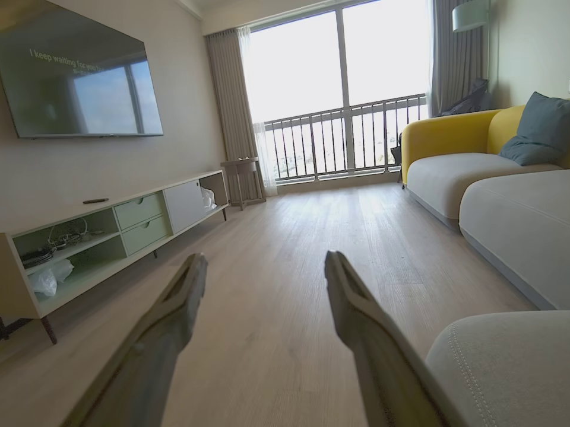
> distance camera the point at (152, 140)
Approx. 2.27m.
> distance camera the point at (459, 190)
Approx. 1.53m.
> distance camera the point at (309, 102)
Approx. 3.48m.
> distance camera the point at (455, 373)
Approx. 0.42m.
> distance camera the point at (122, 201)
Approx. 1.48m.
